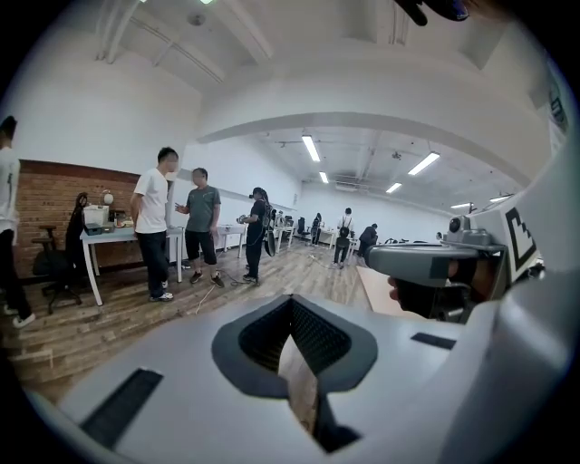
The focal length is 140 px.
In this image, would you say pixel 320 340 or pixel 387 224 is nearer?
pixel 320 340

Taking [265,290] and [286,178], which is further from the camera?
[286,178]

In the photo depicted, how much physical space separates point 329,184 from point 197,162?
16.876 ft

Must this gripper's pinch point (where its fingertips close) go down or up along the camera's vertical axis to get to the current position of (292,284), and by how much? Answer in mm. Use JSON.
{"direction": "down", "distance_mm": 961}

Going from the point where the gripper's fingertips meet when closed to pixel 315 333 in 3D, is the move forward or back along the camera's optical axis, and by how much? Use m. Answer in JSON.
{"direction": "back", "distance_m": 0.037}

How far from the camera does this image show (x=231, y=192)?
2878mm

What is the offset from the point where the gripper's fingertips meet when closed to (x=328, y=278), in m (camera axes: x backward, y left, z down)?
(-2.648, -0.839, 1.052)

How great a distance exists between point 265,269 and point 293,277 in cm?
58.6

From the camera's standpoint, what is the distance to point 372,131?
2181 millimetres

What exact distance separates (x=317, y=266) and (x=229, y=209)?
2596mm

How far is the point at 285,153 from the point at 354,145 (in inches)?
81.70

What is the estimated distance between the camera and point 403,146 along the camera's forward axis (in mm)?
2364

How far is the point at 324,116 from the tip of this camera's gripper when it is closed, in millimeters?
1353

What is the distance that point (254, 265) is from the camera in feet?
6.640

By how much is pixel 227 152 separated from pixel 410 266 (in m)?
3.073

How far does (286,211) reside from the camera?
5.587 metres

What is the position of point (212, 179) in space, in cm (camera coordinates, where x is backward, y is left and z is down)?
(-228.2, 145.7, -91.0)

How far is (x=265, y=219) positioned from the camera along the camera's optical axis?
6.597ft

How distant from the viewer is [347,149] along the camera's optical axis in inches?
129.26

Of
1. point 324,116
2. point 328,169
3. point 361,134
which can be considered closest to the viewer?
point 324,116

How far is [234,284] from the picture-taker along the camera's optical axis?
75.66 inches

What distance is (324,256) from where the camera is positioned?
458.2 cm

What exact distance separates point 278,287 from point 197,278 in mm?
1274

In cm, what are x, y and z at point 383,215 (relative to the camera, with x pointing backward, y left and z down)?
(-509.7, -404.8, -54.0)

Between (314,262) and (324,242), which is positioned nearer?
(314,262)

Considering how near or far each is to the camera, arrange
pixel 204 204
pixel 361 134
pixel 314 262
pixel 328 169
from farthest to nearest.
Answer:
pixel 328 169 > pixel 314 262 > pixel 361 134 > pixel 204 204

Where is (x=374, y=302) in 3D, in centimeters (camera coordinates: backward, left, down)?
(-74.2, -56.5, 49.5)
